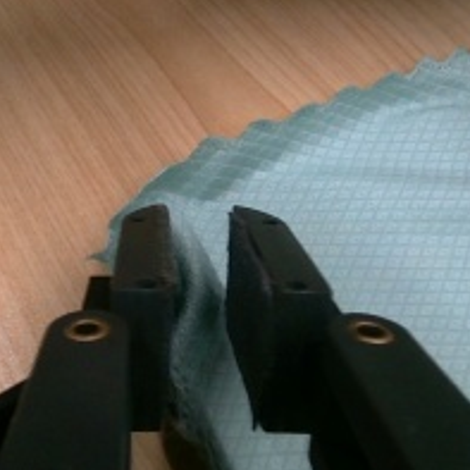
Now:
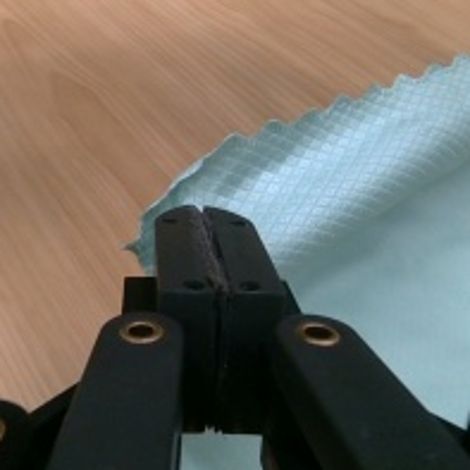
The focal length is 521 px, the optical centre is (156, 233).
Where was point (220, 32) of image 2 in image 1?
out of view
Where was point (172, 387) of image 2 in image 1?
on the gripper
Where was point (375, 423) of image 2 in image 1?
on the gripper
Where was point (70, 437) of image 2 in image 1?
on the gripper
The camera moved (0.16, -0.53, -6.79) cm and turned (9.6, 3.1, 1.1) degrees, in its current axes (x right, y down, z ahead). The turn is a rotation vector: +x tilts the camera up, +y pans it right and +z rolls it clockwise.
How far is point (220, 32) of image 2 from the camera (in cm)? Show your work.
Match in image 1: out of view, so can't triangulate
Estimated depth ≈ 30.8 cm
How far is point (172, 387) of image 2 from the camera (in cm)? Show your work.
Match in image 1: it moves with the camera, so can't triangulate
Estimated depth ≈ 6.1 cm
